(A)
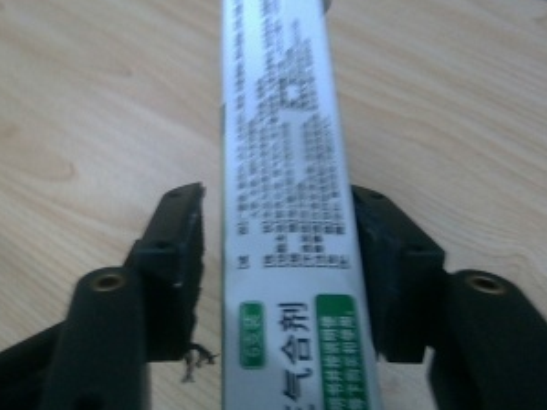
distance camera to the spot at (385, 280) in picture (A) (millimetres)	79
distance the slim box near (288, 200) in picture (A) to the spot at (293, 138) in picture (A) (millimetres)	16
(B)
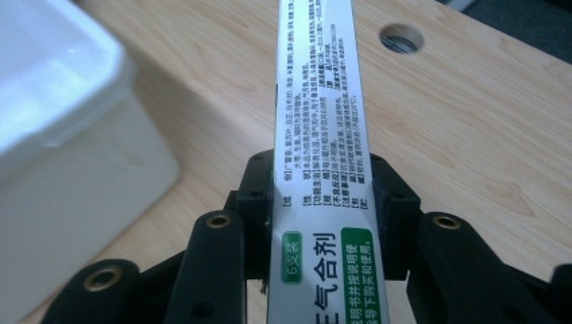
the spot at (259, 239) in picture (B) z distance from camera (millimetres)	78
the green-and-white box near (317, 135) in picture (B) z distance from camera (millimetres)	90
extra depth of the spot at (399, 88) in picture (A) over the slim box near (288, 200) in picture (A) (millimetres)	136
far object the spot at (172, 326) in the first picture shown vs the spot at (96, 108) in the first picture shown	spot at (96, 108) in the first picture shown
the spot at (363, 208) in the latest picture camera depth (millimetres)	80
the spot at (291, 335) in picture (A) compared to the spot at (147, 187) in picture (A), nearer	spot at (291, 335) in picture (A)
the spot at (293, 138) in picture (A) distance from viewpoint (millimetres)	93
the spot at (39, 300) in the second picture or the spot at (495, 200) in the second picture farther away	spot at (495, 200) in the second picture
